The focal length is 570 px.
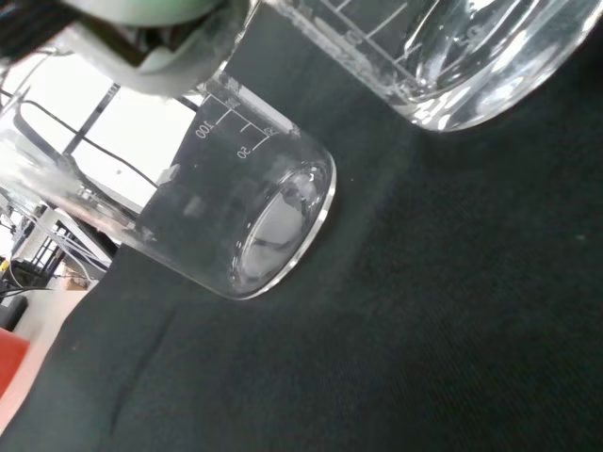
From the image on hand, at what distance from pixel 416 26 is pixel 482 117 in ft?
0.087

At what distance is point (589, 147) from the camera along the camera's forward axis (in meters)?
0.107

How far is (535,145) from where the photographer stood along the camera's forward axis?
0.391ft

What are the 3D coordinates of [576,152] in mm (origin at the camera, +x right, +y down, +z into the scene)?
(51, -14, 109)

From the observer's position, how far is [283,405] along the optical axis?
140 mm

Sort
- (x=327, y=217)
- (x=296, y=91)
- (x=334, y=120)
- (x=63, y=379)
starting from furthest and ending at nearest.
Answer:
(x=63, y=379) > (x=296, y=91) > (x=334, y=120) > (x=327, y=217)

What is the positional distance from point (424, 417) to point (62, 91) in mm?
120

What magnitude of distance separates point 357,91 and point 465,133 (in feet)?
0.279

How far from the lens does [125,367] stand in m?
0.259

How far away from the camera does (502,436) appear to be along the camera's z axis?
87 mm

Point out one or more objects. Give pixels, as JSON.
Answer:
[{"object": "marked beaker", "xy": [254, 216]}]

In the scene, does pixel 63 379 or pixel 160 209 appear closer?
pixel 160 209

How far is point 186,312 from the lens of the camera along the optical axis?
23.6cm

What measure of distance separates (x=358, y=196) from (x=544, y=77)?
6.1 centimetres

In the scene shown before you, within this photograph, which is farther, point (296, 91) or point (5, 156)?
point (296, 91)

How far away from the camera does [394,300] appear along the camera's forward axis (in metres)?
0.128

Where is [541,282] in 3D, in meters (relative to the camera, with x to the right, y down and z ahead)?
(0.040, 0.010, 0.098)

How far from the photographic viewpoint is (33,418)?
0.348 meters
